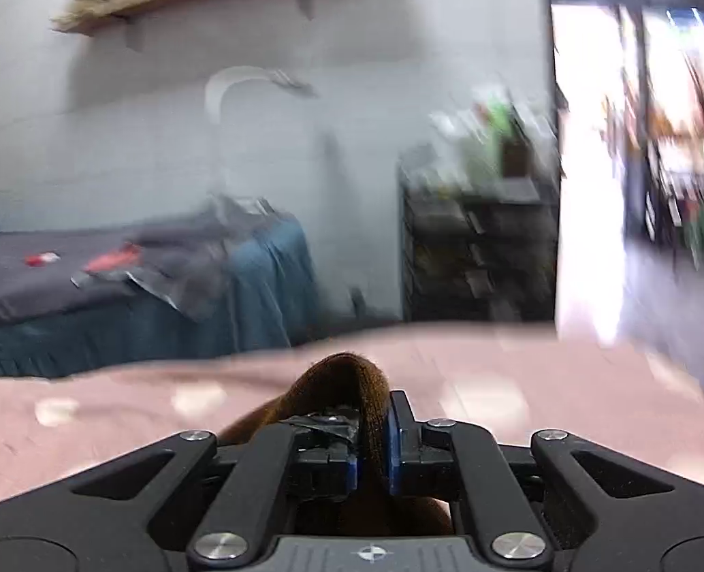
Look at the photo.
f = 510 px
the bedspread at <31, 442> depth value ... 49.0cm
the point at <206, 141> camera depth ... 160.3cm
dark grey bed pixel ... <66, 273>
